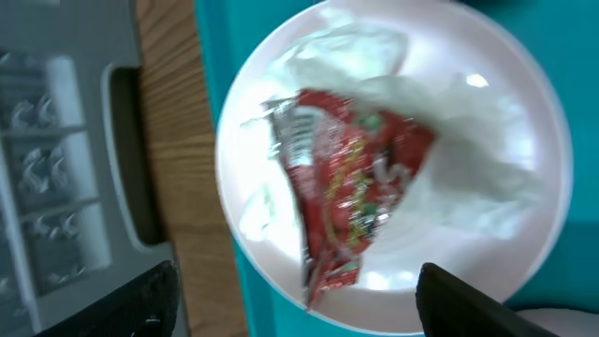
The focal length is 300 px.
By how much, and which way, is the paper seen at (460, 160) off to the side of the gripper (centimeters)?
right: 8.4
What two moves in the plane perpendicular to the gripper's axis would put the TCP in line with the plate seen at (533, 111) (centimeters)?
right: 10.7 and up: 3.7
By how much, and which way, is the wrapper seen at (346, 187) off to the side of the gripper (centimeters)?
right: 2.0
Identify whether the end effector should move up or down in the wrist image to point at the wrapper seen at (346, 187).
up
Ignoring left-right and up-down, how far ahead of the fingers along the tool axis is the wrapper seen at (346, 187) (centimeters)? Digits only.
3.8
